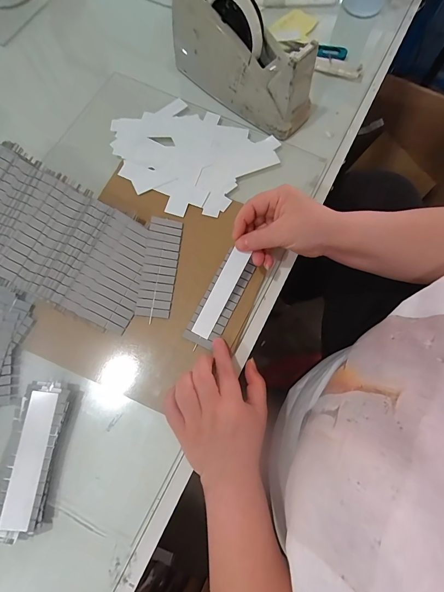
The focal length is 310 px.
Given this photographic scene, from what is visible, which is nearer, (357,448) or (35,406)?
(357,448)

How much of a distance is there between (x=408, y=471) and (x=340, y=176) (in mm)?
397

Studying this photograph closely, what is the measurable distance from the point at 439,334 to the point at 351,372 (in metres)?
0.083

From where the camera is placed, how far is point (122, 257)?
0.370 meters

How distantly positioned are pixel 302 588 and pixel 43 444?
10.22 inches

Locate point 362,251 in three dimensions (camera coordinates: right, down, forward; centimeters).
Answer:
(15.7, -5.0, 35.1)

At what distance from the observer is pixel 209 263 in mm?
389

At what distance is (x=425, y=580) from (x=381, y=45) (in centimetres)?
70.3

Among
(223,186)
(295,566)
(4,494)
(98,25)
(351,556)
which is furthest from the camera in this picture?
(98,25)

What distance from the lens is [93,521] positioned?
31.2cm

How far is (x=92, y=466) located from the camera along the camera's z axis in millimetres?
328

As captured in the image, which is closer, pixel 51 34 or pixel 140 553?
pixel 140 553

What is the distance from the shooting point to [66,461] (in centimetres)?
32.7

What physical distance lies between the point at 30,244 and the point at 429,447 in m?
0.409

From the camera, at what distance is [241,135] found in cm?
44.2

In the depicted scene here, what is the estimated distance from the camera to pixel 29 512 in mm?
298

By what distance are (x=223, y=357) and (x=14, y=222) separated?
275 millimetres

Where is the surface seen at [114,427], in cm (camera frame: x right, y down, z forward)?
(-11.7, 14.2, 34.0)

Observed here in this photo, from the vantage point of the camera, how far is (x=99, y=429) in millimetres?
339

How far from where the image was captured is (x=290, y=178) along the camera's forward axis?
0.428 m

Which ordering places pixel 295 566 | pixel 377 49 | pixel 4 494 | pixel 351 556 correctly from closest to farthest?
pixel 351 556
pixel 295 566
pixel 4 494
pixel 377 49

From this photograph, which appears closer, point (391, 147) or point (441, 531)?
point (441, 531)

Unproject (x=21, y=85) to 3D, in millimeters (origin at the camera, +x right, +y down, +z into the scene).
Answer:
(-336, -353, 524)
